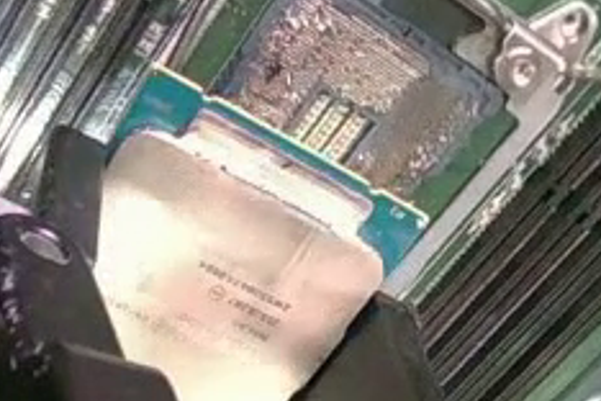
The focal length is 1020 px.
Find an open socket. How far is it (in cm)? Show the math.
Location: (363, 68)
Endpoints: (259, 23), (457, 152)
Size in the image = √((457 - 259)² + (152 - 23)²) = 236 px
Real size ≈ 5.1 cm
Distance from the camera = focal length · real size / size in the image = 1020 · 5.1 / 236 = 22.0 cm
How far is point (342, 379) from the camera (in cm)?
14.9
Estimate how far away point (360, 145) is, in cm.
21.3
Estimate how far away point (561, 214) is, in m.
0.224
